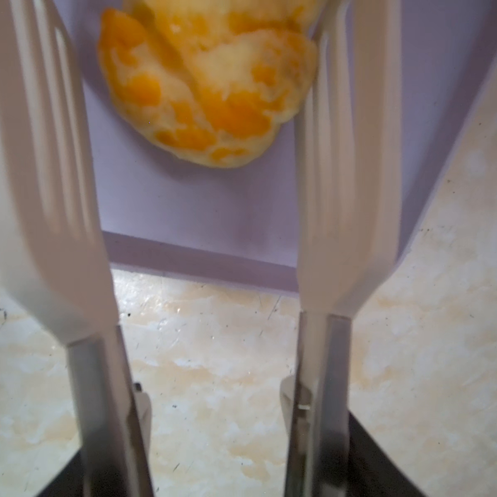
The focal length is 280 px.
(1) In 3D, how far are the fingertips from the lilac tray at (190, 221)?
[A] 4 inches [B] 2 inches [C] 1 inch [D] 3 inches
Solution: [D]
